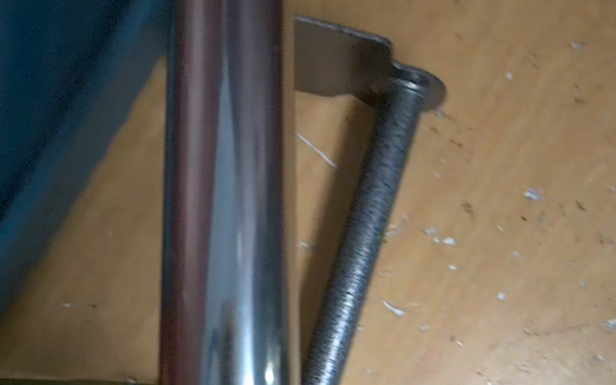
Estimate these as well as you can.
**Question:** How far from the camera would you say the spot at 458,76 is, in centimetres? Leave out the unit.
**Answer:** 28.2

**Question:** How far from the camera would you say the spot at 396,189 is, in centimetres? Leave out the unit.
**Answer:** 24.5

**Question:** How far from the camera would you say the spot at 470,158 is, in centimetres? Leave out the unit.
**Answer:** 27.4

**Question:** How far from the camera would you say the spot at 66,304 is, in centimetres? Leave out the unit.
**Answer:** 24.1

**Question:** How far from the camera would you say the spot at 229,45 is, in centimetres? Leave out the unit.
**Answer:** 7.9

